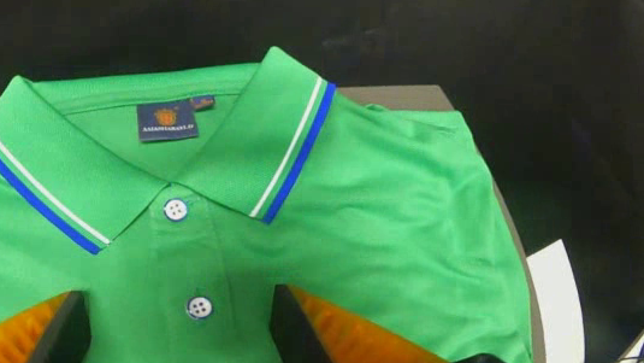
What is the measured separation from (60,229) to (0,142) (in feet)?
0.187

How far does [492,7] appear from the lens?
2.152ft

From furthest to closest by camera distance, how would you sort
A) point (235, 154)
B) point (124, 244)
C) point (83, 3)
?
point (83, 3)
point (235, 154)
point (124, 244)

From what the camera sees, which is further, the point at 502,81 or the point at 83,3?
the point at 502,81

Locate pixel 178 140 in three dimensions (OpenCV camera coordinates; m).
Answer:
(-0.067, -0.022, 0.176)

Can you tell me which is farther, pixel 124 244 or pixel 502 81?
pixel 502 81

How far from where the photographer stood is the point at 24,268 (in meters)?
0.121

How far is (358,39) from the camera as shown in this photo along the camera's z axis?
610 millimetres

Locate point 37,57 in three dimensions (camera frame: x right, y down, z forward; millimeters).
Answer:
(-370, -194, 403)

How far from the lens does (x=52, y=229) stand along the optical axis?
13.4cm

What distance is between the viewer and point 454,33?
68.0cm

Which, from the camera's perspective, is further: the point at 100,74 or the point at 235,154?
the point at 100,74

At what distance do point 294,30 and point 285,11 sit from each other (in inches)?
1.64

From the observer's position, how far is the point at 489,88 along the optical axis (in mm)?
887

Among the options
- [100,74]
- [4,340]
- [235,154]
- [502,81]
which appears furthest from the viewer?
[502,81]

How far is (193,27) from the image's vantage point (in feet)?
1.556

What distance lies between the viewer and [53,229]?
13.4 centimetres

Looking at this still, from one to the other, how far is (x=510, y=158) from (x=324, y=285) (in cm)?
102.2

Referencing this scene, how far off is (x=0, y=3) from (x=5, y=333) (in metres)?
0.472

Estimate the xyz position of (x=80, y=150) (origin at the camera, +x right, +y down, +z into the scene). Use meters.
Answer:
(-0.103, -0.015, 0.147)

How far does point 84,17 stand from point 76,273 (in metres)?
0.430

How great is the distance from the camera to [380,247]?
0.173m

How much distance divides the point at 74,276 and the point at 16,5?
43.9 cm
